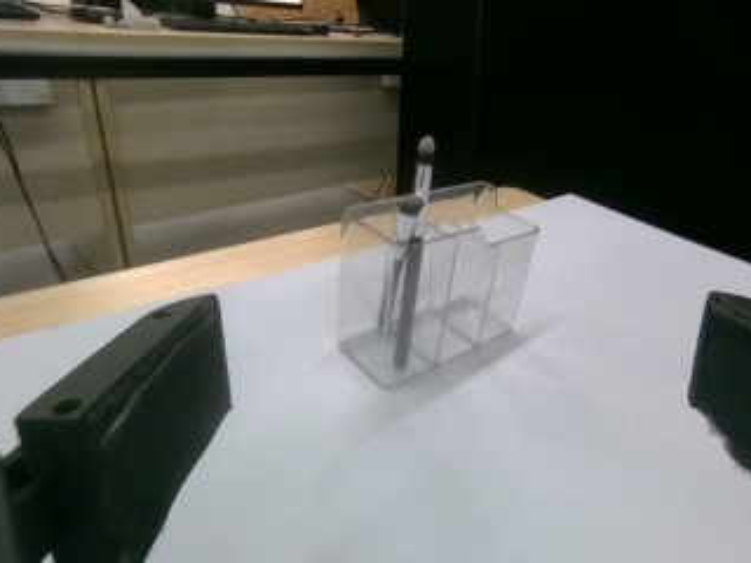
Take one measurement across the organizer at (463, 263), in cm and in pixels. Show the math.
Physical size ≈ 13.2 cm
Edge pixels: (339, 302), (528, 264)
Size in pixels = √((528 − 339)² + (302 − 264)²) = 193 px
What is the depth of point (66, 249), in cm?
154.1
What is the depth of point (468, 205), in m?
0.371
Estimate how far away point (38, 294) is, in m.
0.402
